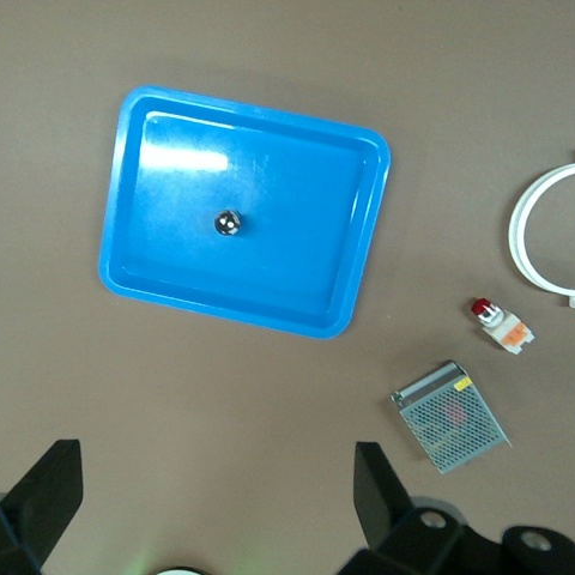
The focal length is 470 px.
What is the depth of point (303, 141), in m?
0.58
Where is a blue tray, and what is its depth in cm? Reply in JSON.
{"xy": [241, 212], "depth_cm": 60.8}
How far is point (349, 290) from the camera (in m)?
0.59
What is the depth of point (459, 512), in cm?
67.1
